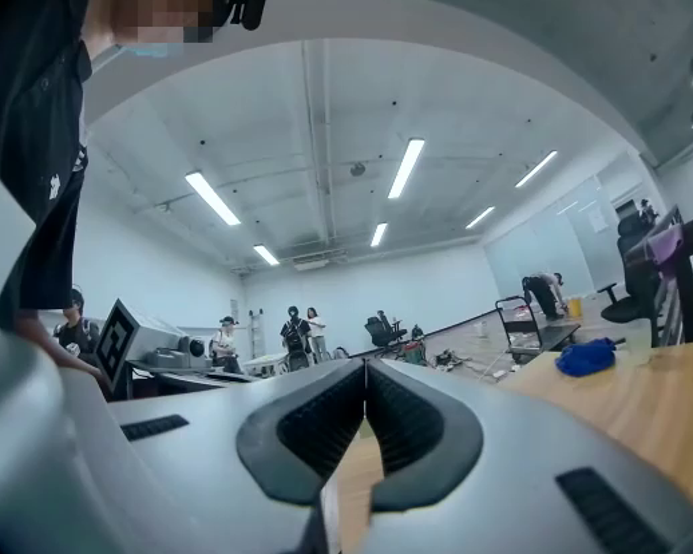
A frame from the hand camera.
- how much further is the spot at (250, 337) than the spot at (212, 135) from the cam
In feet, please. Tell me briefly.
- The spot at (250, 337) is farther by 12.5ft.
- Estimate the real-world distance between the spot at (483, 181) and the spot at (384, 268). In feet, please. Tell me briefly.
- Looks like 12.5ft.
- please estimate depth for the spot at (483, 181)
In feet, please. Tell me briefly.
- 14.4ft from the camera.
